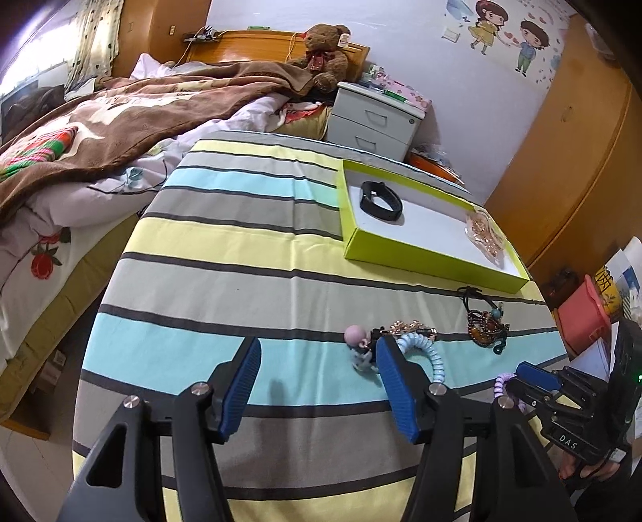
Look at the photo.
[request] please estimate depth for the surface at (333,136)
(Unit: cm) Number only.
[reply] 101.4
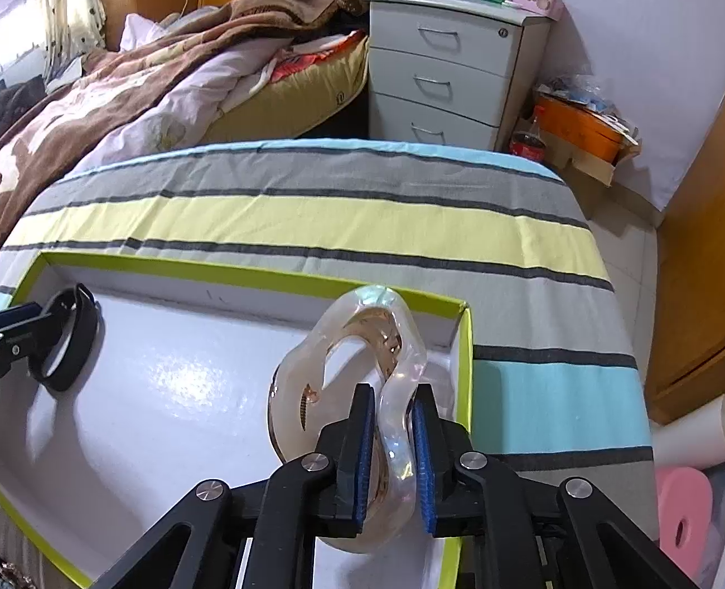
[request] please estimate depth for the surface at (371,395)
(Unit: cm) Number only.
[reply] 10.8
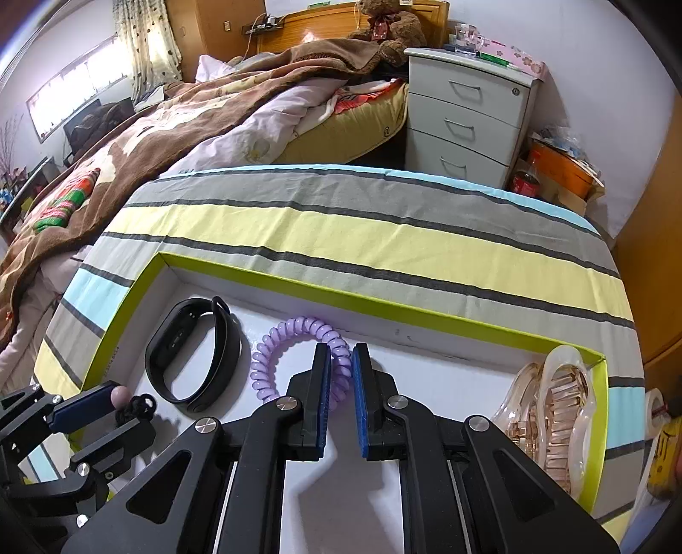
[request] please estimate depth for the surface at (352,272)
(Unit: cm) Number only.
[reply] 16.2
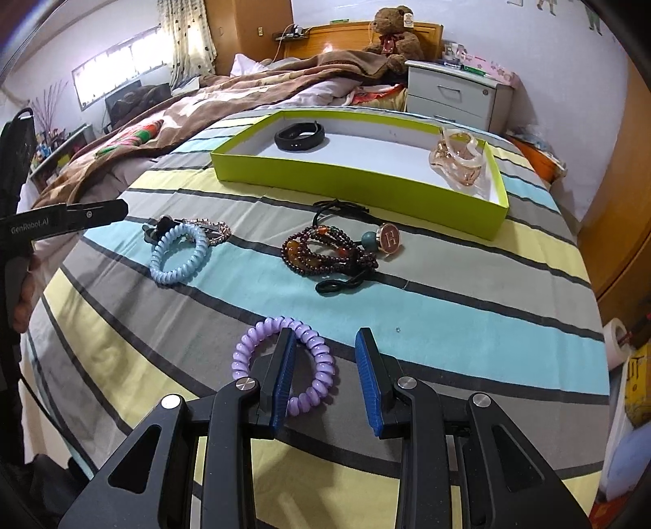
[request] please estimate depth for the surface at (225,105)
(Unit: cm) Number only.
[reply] 64.9
